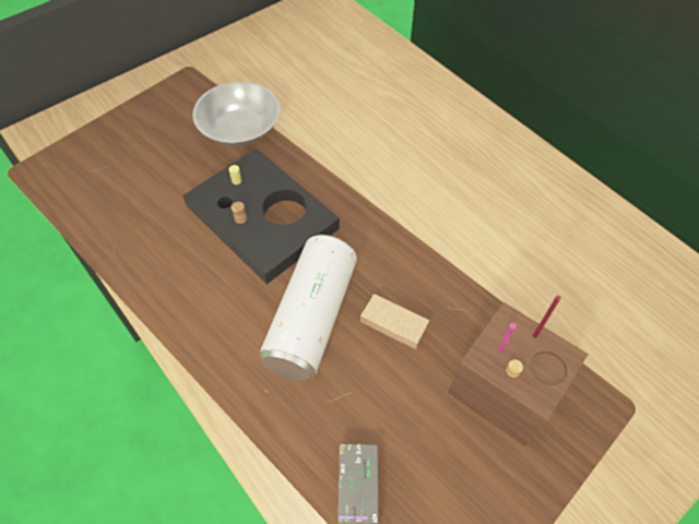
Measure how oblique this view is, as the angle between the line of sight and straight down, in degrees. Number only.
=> 33
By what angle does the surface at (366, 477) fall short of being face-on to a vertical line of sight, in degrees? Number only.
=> 0
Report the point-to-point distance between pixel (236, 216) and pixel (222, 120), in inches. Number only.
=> 6.8
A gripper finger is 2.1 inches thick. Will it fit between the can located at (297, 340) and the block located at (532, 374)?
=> Yes
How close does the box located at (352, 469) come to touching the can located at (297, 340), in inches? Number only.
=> 2.5
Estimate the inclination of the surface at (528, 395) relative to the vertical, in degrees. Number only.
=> 90
